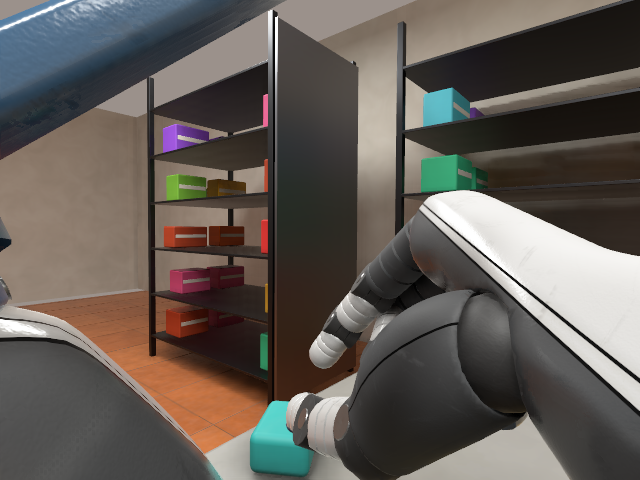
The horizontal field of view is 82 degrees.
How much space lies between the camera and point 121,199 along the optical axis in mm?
6628

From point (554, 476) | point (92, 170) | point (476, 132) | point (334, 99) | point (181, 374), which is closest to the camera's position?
point (554, 476)

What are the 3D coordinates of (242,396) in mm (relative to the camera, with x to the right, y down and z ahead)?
(-527, 1064, 2484)

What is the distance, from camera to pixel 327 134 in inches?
100.96

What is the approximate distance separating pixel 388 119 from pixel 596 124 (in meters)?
1.739

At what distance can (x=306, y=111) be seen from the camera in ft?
7.838

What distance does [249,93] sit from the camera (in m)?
2.730

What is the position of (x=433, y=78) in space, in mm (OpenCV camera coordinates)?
(758, -1079, 2441)

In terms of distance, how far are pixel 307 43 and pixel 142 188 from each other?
5.371 metres

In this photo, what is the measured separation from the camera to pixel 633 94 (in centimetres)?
163.5

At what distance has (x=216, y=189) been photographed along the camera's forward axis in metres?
3.407

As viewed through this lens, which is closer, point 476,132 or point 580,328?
point 580,328

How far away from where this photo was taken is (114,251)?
21.510 feet

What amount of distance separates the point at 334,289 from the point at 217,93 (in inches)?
66.94

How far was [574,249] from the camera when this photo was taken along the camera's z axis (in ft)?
0.294

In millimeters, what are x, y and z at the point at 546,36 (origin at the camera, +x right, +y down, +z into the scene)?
(1180, -1060, 1904)

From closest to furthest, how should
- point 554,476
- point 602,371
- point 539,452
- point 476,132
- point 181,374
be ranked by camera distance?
point 602,371 < point 554,476 < point 539,452 < point 476,132 < point 181,374

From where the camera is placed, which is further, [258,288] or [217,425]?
[258,288]

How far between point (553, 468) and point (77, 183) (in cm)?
723.4

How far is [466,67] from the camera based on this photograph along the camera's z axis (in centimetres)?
227.3

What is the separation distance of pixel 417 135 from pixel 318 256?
40.54 inches

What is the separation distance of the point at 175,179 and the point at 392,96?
2.117m
